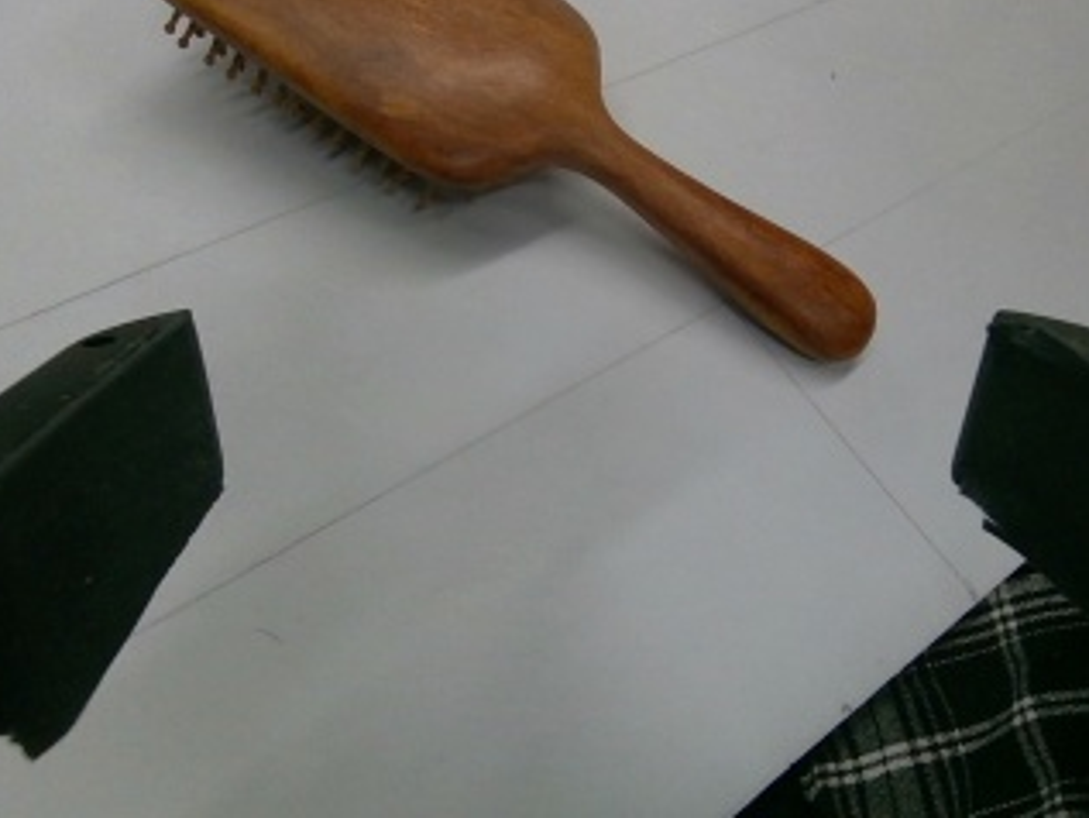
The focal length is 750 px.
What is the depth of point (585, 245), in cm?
23.3
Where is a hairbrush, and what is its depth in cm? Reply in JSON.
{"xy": [444, 80], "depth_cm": 20.4}
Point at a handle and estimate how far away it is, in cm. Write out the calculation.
Pixel: (795, 290)
Opposite edges: (573, 143), (868, 339)
Size in pixels = √((868 − 573)² + (339 − 143)²) = 354 px
Real size ≈ 10.2 cm
Distance from the camera = focal length × real size / size in pixels = 750 × 10.2 / 354 = 21.6 cm
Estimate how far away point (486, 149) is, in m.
0.205
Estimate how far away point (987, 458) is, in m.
0.088
